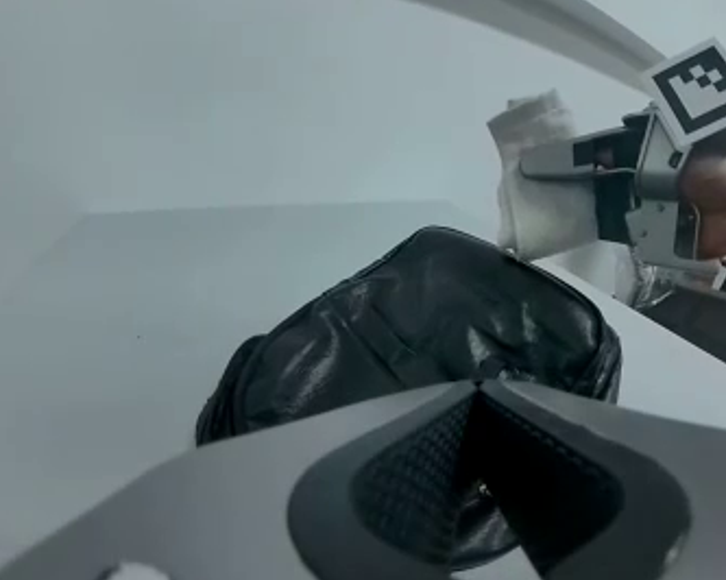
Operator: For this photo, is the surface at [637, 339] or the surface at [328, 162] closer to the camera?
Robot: surface at [637, 339]
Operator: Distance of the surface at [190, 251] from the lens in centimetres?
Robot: 62.3
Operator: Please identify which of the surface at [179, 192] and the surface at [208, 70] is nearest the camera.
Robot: surface at [208, 70]
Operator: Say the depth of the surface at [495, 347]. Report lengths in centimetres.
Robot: 24.4
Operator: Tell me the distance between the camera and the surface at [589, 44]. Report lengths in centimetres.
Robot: 80.9
